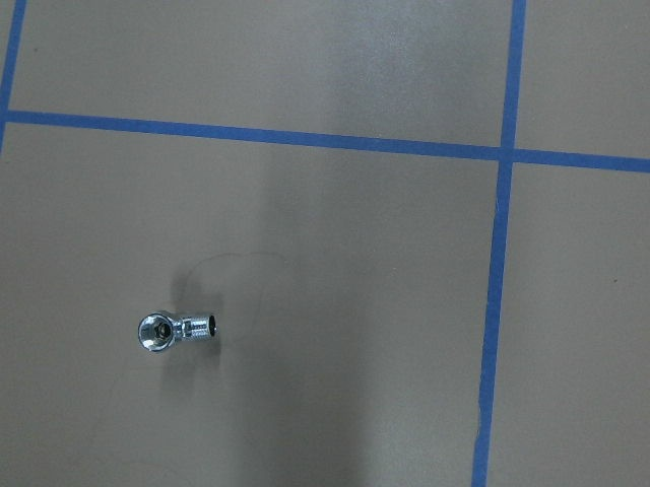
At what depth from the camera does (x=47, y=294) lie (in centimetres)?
36.8

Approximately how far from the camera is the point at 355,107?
1.187 feet

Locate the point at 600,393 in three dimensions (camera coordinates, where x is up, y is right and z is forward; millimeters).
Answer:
(-107, 195, 331)

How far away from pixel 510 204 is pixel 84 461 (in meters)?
0.375

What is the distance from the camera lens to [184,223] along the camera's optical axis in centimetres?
36.5

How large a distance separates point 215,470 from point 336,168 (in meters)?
0.243

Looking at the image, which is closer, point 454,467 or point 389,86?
point 454,467

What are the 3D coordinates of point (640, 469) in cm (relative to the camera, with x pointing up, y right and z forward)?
(-15.9, 22.0, 32.5)

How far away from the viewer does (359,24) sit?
367 mm

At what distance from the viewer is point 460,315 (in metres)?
0.343

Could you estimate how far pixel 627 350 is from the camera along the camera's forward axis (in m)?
0.332

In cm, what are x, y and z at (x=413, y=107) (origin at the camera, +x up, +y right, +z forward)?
(10.3, 6.8, 35.8)

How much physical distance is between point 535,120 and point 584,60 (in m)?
0.059

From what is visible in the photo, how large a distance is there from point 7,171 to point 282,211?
22.9 cm

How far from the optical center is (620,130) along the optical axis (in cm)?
34.5

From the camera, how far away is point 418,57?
0.361m

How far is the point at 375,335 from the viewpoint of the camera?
0.347m

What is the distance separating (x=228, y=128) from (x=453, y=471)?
1.004 feet

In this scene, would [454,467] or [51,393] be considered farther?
[51,393]

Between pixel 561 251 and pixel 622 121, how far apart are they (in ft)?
0.351
